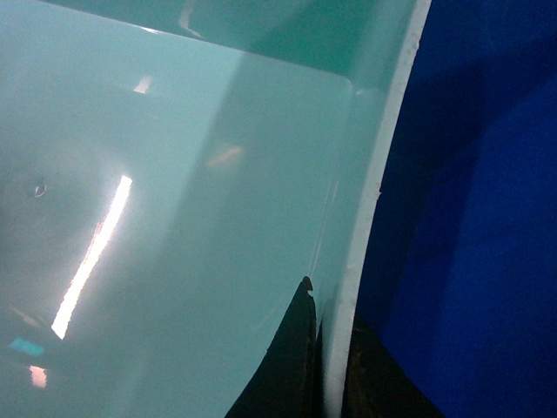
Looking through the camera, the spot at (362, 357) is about 0.071 m away.
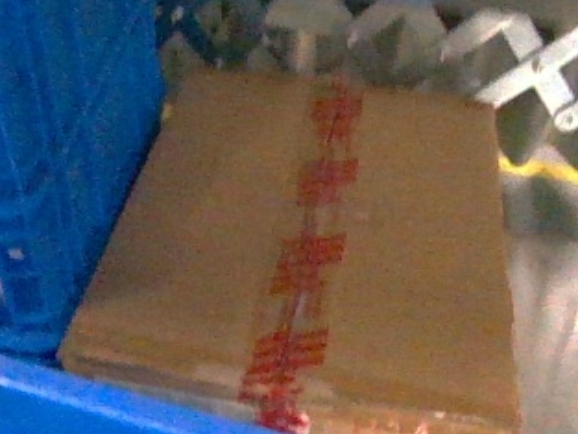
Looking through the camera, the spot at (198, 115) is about 0.857 m away.
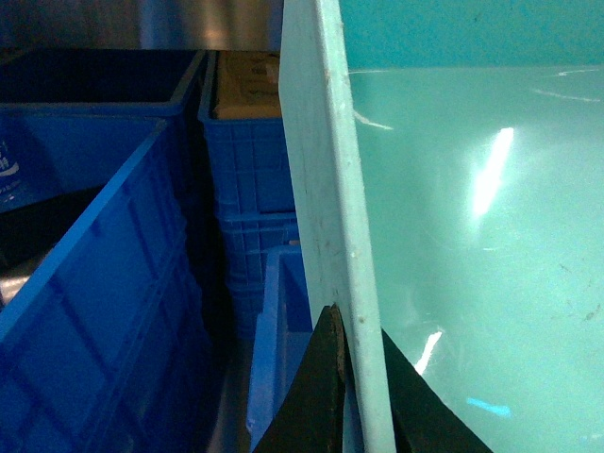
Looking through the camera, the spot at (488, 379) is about 0.157 m away.
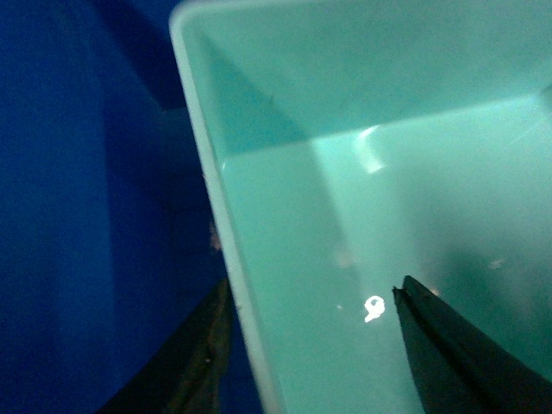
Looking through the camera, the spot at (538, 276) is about 0.199 m away.
